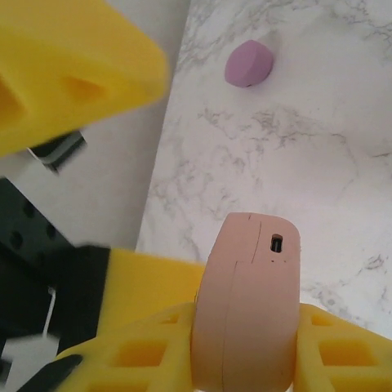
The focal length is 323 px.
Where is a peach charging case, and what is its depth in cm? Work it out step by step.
Location: (250, 269)
Endpoints: (196, 301), (299, 303)
Apparent span = √((299 − 196)² + (303 − 301)²) = 103 px
Real span ≈ 2.5 cm
Depth = focal length × real span ÷ apparent span = 323 × 2.5 ÷ 103 = 7.8 cm
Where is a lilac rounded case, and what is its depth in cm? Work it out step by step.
Location: (248, 63)
Endpoints: (238, 87), (260, 43)
Apparent span = √((260 − 238)² + (87 − 43)²) = 49 px
Real span ≈ 4.8 cm
Depth = focal length × real span ÷ apparent span = 323 × 4.8 ÷ 49 = 31.6 cm
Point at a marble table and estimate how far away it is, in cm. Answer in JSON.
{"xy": [372, 131], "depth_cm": 22.1}
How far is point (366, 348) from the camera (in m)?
0.067
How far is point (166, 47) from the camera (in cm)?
61.9
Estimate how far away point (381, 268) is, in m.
0.201
